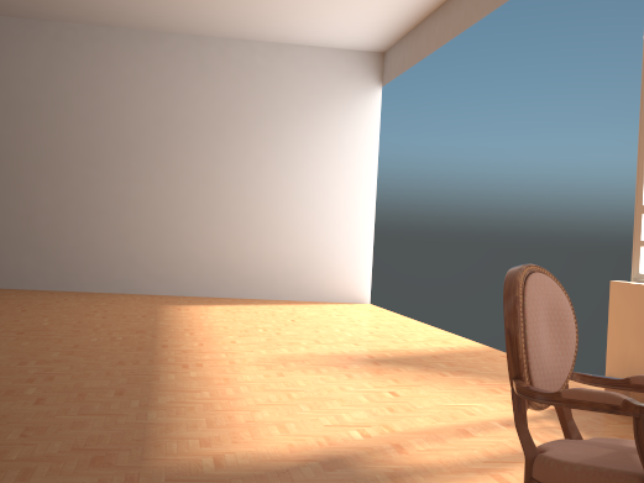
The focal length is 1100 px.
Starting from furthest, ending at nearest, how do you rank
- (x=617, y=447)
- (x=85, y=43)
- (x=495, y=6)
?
1. (x=85, y=43)
2. (x=495, y=6)
3. (x=617, y=447)

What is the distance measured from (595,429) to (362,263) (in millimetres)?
11447

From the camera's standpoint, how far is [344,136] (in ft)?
56.8

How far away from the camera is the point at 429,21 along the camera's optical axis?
14.2 metres

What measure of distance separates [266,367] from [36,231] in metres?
9.35

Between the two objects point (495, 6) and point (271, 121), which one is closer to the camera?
point (495, 6)

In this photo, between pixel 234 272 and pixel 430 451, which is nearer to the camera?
pixel 430 451

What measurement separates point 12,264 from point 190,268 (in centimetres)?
256

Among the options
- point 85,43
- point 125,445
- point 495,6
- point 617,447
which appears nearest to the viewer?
point 617,447

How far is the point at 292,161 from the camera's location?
1721 centimetres

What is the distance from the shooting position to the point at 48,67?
16719 mm

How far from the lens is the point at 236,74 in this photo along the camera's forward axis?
17.1 m

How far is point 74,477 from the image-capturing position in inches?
172

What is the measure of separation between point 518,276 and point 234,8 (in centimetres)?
1233

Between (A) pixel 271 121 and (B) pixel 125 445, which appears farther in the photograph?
(A) pixel 271 121

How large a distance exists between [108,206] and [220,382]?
9.98 m

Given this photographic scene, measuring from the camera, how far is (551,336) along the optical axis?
3.08m

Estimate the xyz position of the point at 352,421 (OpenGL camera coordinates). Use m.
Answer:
(0.17, -0.97, -5.92)

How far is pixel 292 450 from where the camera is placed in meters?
5.06

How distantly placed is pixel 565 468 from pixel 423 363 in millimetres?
6207

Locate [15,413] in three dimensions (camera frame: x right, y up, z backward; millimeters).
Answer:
(-1552, -875, -5787)

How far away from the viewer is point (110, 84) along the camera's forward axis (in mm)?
16842

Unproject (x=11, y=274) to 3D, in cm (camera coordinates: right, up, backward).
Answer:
(-453, -49, -1667)
